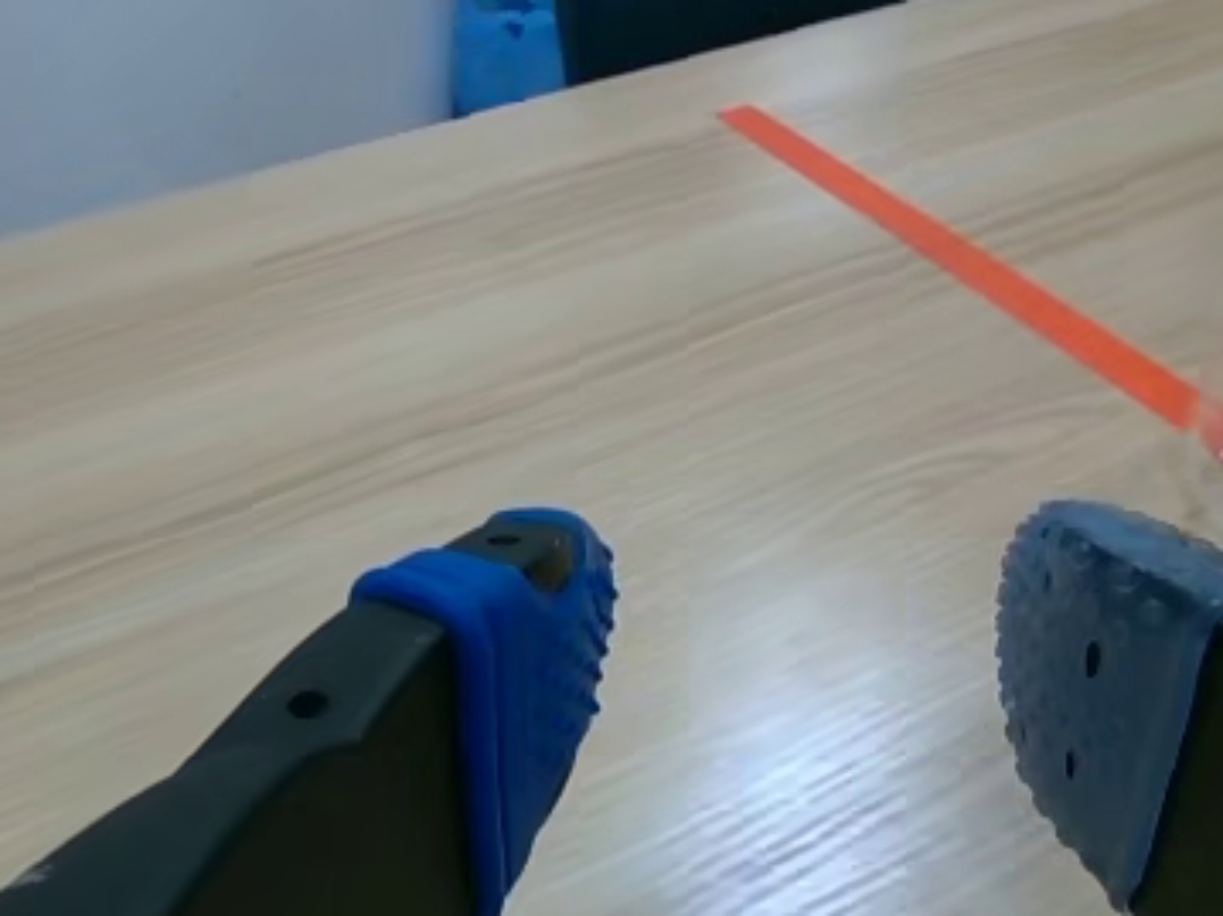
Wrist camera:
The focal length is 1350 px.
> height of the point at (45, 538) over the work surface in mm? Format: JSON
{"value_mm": 0}
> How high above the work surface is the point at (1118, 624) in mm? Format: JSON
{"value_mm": 156}
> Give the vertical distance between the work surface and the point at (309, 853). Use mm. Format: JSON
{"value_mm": 167}
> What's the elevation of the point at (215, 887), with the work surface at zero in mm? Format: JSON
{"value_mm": 175}
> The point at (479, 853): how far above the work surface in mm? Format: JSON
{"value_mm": 142}
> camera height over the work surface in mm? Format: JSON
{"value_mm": 244}
